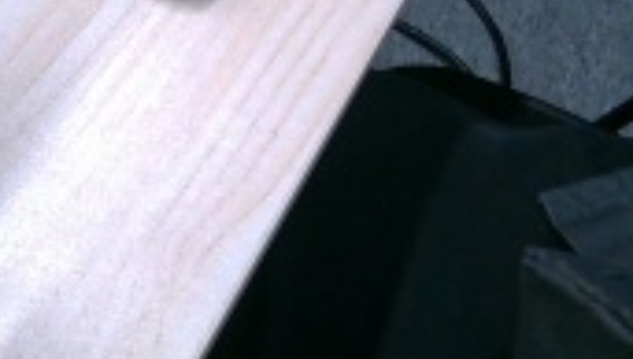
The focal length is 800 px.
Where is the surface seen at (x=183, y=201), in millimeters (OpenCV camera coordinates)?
(-22, 4, 131)

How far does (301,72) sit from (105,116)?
0.038m

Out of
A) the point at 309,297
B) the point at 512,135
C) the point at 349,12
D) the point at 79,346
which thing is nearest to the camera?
the point at 79,346

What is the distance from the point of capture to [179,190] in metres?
0.132

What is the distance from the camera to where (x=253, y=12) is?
0.516 feet

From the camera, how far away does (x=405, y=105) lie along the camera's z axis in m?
0.304

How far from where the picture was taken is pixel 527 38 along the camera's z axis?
3.541 feet

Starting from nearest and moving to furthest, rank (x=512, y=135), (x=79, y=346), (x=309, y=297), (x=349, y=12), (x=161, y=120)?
(x=79, y=346) < (x=161, y=120) < (x=349, y=12) < (x=309, y=297) < (x=512, y=135)

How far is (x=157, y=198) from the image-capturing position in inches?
5.11

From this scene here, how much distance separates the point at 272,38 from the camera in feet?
0.509

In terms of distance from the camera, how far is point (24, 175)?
12.5cm

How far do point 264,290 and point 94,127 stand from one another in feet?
0.454

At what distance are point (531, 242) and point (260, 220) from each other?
0.524 ft

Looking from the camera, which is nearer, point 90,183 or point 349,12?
point 90,183

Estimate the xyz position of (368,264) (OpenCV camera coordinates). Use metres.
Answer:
(0.016, 0.028, 0.269)

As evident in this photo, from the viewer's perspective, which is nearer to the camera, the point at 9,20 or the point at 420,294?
the point at 9,20

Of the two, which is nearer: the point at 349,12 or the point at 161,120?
the point at 161,120

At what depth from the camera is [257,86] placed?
14.8cm

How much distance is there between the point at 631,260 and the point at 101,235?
180mm

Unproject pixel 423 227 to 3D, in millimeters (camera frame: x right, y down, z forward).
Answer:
(34, 16, 275)

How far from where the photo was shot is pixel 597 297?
0.086 m

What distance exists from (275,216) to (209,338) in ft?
0.081

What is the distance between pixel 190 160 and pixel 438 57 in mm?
918
